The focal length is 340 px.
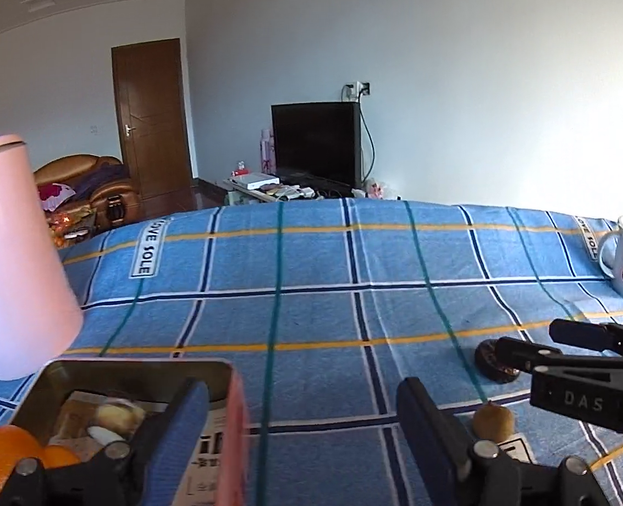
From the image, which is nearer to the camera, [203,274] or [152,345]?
[152,345]

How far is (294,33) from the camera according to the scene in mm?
1902

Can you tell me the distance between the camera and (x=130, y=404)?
196 mm

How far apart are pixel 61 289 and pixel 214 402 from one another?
208mm

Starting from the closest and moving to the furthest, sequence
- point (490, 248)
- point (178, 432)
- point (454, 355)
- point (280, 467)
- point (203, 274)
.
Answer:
point (178, 432), point (280, 467), point (454, 355), point (203, 274), point (490, 248)

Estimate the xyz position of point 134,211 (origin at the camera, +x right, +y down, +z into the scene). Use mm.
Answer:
(-1674, -442, 2891)

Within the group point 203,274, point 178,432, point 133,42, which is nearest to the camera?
point 178,432

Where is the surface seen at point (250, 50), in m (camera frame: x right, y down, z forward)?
(-0.477, -1.687, 2.382)

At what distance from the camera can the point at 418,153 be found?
4.827 ft

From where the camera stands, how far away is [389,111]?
1527 mm

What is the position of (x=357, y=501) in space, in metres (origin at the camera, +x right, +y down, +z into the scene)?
(0.026, 0.131, 0.142)

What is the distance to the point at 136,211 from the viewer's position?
9.514ft

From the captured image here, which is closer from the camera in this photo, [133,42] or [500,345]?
[500,345]

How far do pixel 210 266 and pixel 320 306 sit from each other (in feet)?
0.424

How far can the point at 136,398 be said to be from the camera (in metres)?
0.200

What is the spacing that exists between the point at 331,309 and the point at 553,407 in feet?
0.716

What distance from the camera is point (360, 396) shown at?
212mm

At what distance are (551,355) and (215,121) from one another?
3699mm

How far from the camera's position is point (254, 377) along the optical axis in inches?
9.10

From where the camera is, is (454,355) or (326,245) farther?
(326,245)

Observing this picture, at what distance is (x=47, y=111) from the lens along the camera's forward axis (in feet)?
8.907

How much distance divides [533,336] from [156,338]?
0.350 metres

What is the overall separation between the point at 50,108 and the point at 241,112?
2.382 m
